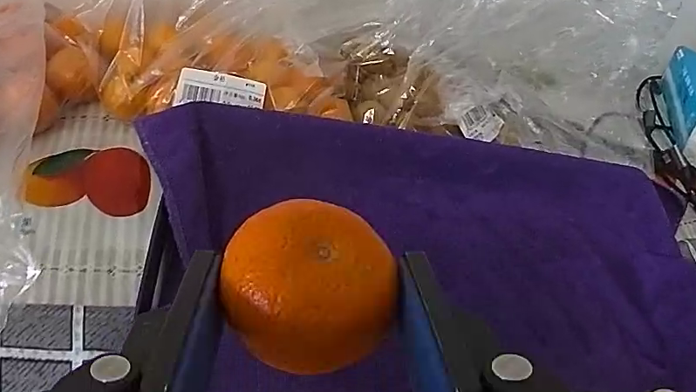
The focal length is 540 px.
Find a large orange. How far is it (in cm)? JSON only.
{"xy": [305, 270], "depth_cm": 10.2}
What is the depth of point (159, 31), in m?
0.334
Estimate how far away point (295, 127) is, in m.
0.316
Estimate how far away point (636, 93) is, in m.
0.493
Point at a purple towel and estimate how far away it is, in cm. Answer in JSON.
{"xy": [562, 250], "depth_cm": 31.9}
